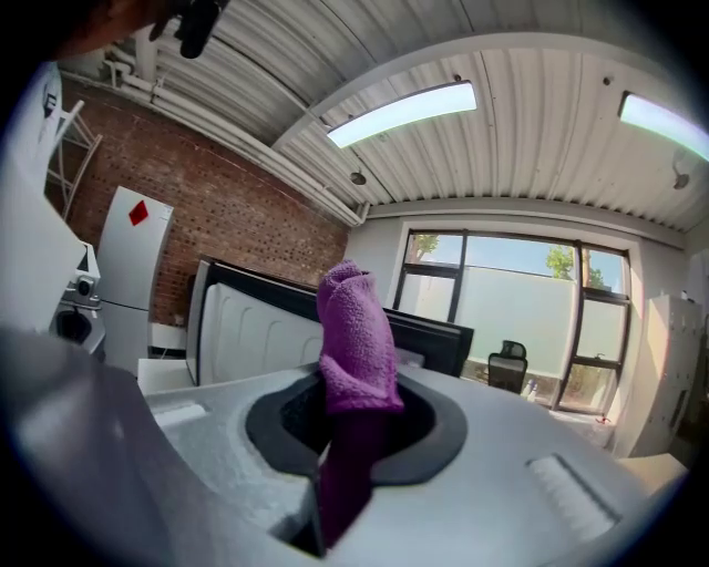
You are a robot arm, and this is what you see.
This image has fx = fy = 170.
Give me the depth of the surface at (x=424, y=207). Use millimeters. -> The surface at (x=424, y=207) sits about 2094 mm away.
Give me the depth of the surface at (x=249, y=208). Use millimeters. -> The surface at (x=249, y=208) sits about 1664 mm away.
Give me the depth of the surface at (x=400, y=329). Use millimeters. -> The surface at (x=400, y=329) sits about 139 mm away.
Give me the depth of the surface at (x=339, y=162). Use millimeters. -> The surface at (x=339, y=162) sits about 1805 mm away.
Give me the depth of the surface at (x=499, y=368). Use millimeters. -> The surface at (x=499, y=368) sits about 1161 mm away.
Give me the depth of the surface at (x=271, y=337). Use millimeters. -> The surface at (x=271, y=337) sits about 191 mm away.
